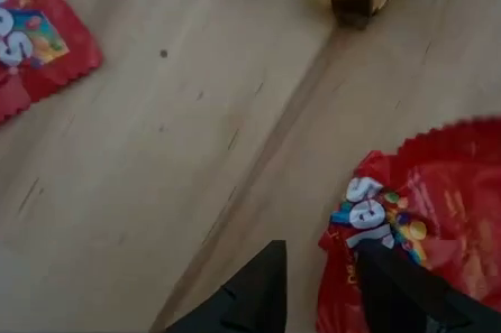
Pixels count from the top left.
Going by the hand-eye camera, the hand must shift toward the red candy packet at pixel (8, 43) up.
The arm's lateral step to align the jaws with the red candy packet at pixel (8, 43) is 100 millimeters left.
Ignoring sideways offset, the red candy packet at pixel (8, 43) is ahead of the fingertips along the approach axis by 29 millimeters.
